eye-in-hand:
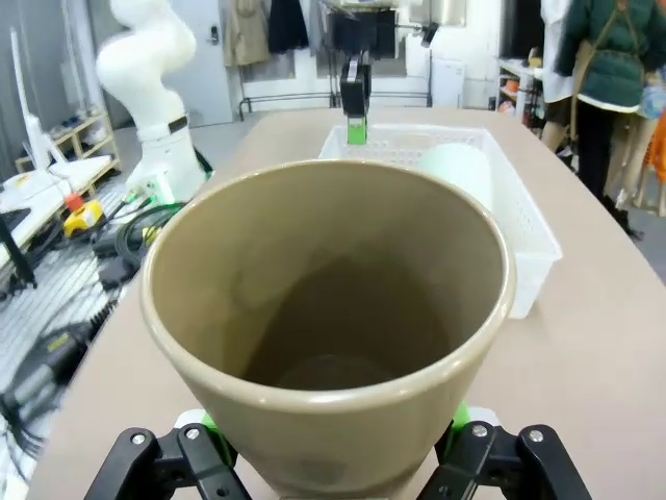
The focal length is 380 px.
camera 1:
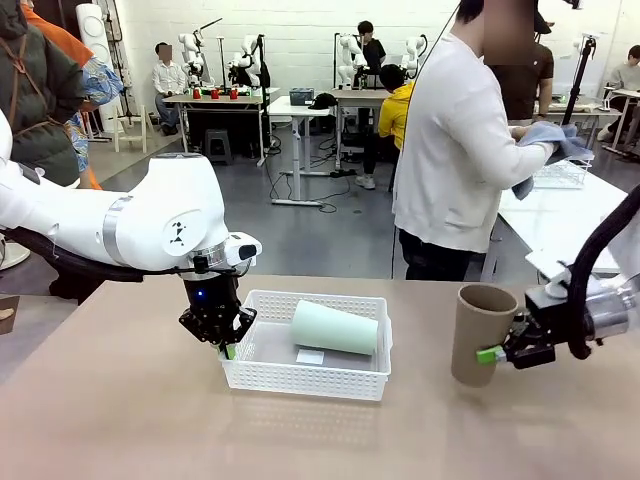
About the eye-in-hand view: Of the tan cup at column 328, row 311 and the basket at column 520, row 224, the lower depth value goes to the tan cup.
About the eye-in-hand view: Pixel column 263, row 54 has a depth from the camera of 3240 mm.
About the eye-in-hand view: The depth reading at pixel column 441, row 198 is 99 mm.
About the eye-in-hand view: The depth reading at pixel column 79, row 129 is 2333 mm.
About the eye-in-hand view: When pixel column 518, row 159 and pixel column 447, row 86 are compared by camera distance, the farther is pixel column 447, row 86.
